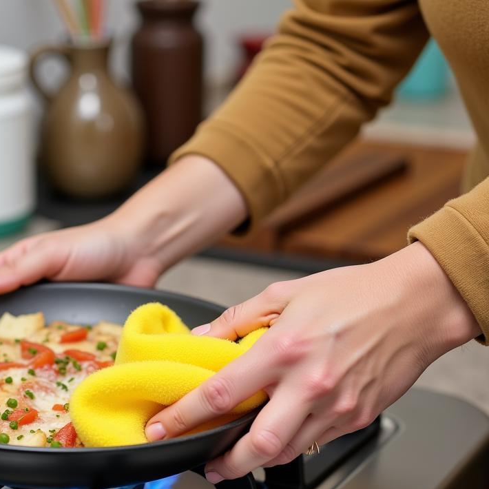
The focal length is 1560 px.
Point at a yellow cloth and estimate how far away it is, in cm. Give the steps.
Location: (150, 376)
Edges: (73, 423), (264, 328)
Size in the image = √((264 - 73)² + (423 - 328)²) = 213 px
Actual size ≈ 13.6 cm
Distance from the camera = focal length × actual size / size in the image = 1560 × 13.6 / 213 = 99.6 cm
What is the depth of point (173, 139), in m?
1.925
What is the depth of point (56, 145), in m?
1.759
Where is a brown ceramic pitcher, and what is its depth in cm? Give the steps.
Location: (88, 125)
Edges: (74, 45), (100, 197)
Size in the image = √((100 - 74)² + (197 - 45)²) = 154 px
Actual size ≈ 17.2 cm
Distance from the camera = focal length × actual size / size in the image = 1560 × 17.2 / 154 = 174.2 cm
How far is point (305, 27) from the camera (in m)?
1.275
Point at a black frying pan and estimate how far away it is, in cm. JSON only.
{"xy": [18, 459], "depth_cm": 94.1}
